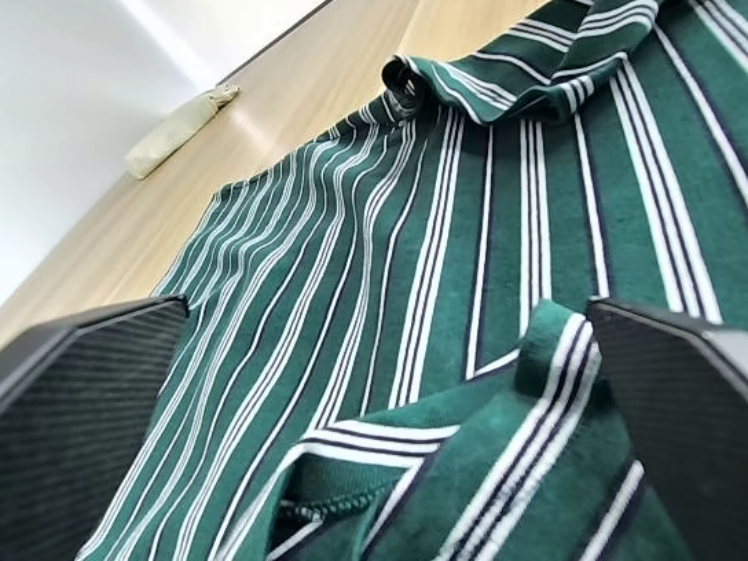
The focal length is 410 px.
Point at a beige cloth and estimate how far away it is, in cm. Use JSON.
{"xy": [184, 121], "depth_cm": 69.0}
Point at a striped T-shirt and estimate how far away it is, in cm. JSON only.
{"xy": [387, 392], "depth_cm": 14.5}
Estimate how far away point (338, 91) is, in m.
0.41
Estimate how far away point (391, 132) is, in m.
0.28
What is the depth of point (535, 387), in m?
0.11
